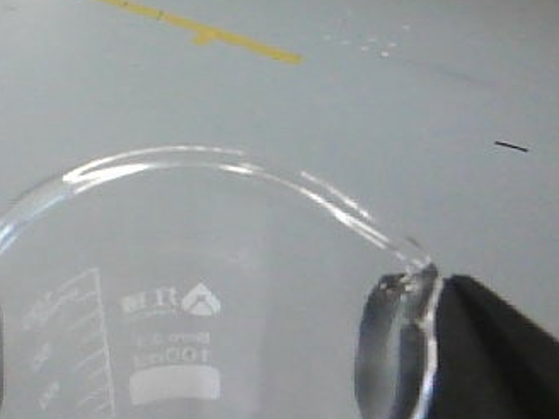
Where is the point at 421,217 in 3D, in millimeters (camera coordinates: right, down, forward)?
(276, 12, 1709)

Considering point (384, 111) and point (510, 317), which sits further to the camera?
point (384, 111)

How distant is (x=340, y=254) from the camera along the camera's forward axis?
0.14 meters

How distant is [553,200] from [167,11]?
3.601ft

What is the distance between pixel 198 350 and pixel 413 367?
0.146ft

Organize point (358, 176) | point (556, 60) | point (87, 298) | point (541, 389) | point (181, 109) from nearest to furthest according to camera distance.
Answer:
point (541, 389)
point (87, 298)
point (358, 176)
point (181, 109)
point (556, 60)

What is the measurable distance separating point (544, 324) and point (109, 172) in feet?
4.76

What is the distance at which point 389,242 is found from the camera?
0.431 feet

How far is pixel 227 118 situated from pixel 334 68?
1.143 feet

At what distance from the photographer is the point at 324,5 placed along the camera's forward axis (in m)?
2.32

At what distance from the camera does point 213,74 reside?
203.2 cm

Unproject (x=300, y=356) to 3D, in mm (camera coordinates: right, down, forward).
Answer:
(3, 24, 142)

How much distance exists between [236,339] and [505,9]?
2.39m

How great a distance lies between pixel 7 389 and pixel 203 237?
3.9 centimetres

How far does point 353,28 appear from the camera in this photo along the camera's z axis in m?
2.25

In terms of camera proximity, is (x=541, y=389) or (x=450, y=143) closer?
(x=541, y=389)

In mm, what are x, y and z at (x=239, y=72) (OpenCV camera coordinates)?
(-96, -336, 2047)

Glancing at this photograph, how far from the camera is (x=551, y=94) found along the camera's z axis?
207.2cm

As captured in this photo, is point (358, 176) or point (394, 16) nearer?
point (358, 176)

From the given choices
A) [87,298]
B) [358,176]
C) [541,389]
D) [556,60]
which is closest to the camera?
[541,389]

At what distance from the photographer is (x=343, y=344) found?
0.437 ft

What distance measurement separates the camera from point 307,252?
14.1 centimetres

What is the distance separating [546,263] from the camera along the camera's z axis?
1.65 meters
